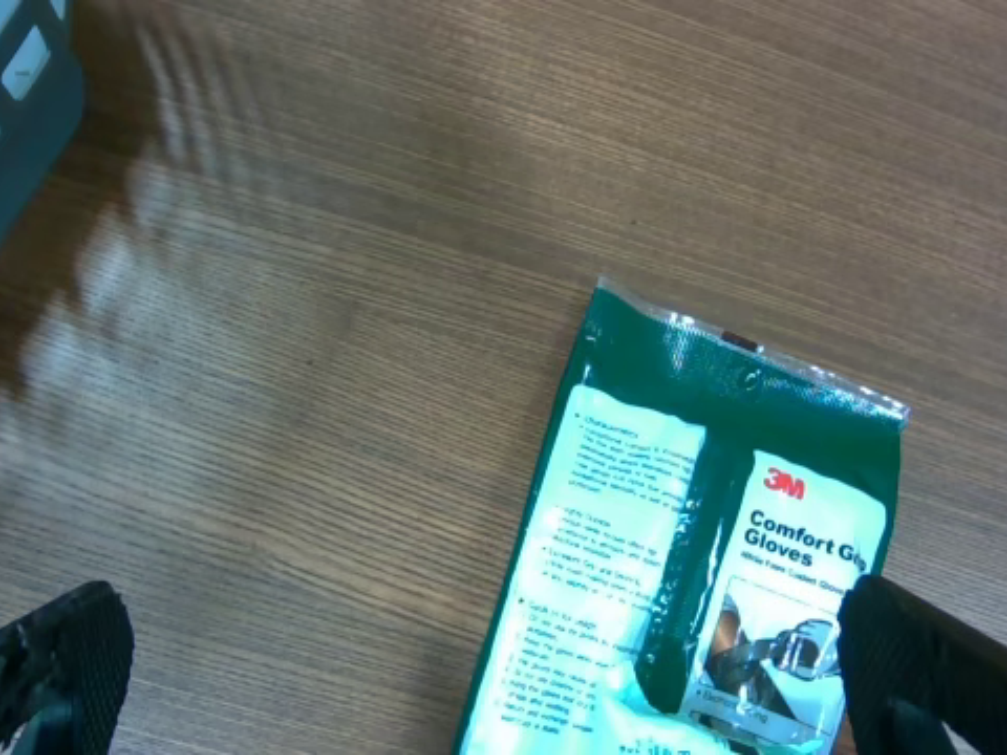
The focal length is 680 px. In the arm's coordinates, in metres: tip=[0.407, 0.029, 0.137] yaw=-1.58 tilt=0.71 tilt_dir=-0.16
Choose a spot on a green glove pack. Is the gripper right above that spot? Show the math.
Green glove pack: pixel (710, 514)
Spot straight below the gripper: (429, 575)
Gap right in the image ≈ 0.098 m
Gap up in the image ≈ 0.022 m
Image right, in the arm's axes = (cos(yaw), sin(yaw)) = (cos(-1.58), sin(-1.58)) = (-0.009, -1.000)
Image up, in the arm's axes = (-sin(yaw), cos(yaw)) = (1.000, -0.009)
Move = gap right × image right + gap up × image up = 0.098 × (-0.009, -1.000) + 0.022 × (1.000, -0.009) = (0.021, -0.098) m
Goal = tip + move = (0.407, 0.029) + (0.021, -0.098) = (0.428, -0.069) m
Distance to move = √(0.021² + (-0.098)²) = 0.100 m
Lined up (within 0.02 m)? 0.100 ≥ 0.02, so no
